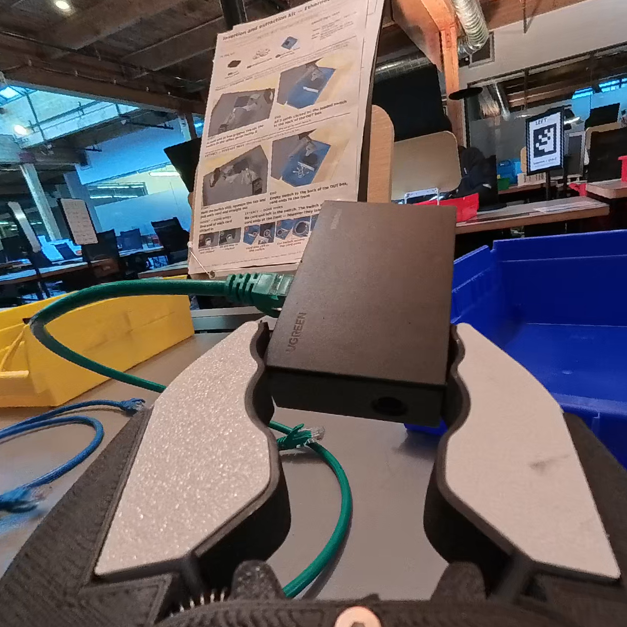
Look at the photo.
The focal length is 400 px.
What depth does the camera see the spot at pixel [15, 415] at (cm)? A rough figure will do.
The camera is 51 cm from the spot at pixel [15, 415].
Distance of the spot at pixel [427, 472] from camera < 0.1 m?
No
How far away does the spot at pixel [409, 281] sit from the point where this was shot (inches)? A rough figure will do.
The depth is 5 in.
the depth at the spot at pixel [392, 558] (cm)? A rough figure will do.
About 19 cm from the camera.
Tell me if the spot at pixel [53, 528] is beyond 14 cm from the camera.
No
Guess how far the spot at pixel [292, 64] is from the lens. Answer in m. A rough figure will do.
It's about 0.66 m away.
